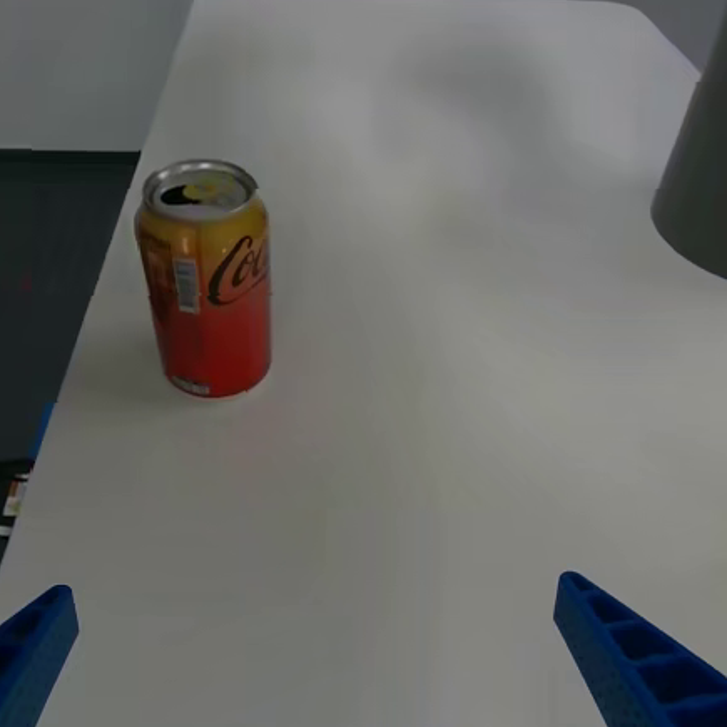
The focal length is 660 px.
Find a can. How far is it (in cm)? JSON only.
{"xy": [204, 253], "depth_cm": 30.3}
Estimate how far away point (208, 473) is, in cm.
34.9
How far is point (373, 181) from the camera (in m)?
0.565
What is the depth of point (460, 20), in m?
0.840
